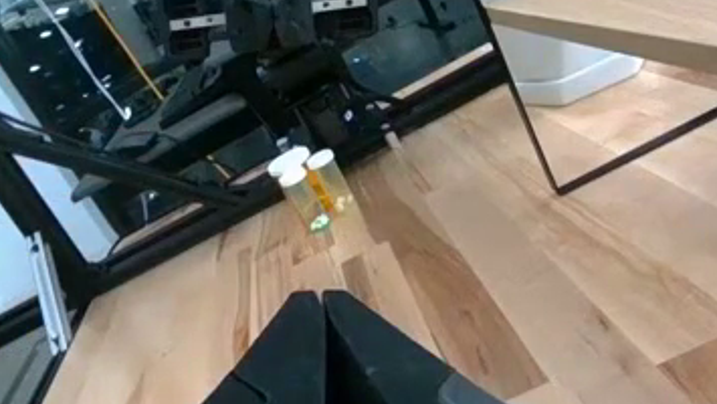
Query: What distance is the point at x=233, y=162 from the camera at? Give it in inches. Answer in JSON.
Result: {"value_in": 43.6}
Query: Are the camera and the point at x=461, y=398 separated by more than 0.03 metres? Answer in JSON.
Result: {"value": true}
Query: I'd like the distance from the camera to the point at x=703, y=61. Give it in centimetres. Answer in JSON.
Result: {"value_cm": 23.8}
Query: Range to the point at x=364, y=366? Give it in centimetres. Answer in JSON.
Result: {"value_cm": 7.7}
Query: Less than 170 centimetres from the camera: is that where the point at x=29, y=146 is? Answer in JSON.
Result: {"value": true}
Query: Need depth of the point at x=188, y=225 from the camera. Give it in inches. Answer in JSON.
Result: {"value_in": 31.4}
